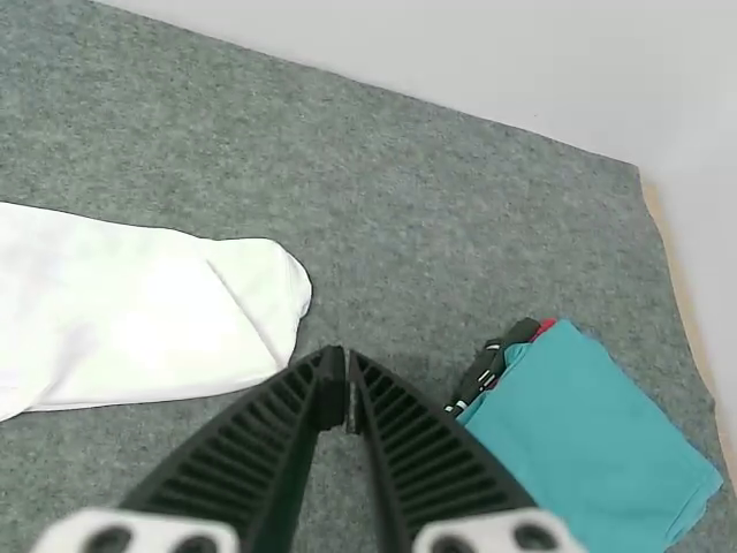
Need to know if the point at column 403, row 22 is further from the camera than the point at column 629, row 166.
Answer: no
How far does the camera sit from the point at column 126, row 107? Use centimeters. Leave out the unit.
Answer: 42.4
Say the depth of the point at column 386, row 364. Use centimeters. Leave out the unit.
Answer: 40.2
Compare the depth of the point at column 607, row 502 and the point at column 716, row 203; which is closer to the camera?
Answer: point at column 607, row 502
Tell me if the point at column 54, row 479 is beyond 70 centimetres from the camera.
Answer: no
